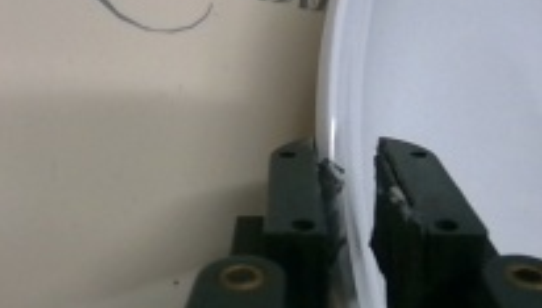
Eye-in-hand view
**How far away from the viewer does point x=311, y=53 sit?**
13.2 centimetres or so.

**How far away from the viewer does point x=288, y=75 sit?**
12.3 centimetres or so.

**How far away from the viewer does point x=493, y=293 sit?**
6.3 centimetres or so.

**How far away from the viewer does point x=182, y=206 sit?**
10.2 centimetres or so.

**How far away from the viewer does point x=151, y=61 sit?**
10.4 centimetres or so.

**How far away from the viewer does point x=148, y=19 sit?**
10.5 centimetres or so.

